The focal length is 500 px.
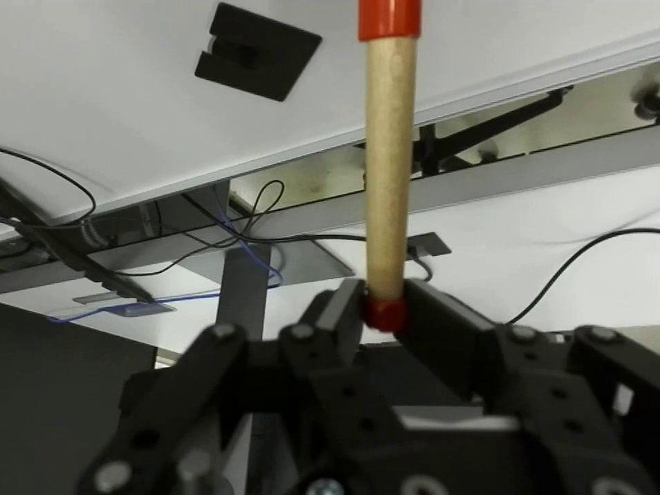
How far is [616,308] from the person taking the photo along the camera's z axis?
914mm

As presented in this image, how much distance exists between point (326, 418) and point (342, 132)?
0.40 meters

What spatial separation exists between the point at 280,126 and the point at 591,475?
0.42 meters

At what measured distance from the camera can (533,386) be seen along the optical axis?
103 mm

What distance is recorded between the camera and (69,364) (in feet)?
3.81

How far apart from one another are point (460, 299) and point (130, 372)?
89.4 centimetres

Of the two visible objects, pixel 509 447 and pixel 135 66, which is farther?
pixel 135 66

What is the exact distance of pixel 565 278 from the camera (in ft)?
2.60

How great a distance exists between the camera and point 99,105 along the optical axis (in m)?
0.44

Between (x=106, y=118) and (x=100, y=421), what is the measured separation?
101.2 centimetres

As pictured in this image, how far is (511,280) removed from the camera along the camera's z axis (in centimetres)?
81.8

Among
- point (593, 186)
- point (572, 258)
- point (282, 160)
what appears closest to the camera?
point (282, 160)

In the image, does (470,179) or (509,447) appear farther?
(470,179)

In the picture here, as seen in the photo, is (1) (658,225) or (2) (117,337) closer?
(1) (658,225)

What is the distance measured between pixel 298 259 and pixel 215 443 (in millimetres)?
656

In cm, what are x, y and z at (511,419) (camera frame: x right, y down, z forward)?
(3.3, 3.2, 9.6)

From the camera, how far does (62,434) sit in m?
1.13

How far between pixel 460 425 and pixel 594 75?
0.37 metres

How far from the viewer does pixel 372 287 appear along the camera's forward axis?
166mm

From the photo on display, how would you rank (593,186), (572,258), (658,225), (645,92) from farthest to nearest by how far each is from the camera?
(645,92) → (572,258) → (658,225) → (593,186)

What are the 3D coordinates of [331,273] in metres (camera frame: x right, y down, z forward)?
(0.000, 0.042, 0.806)

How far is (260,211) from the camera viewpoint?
714 mm

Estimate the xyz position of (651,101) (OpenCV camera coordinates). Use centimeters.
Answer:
(89.4, -40.9, 149.6)
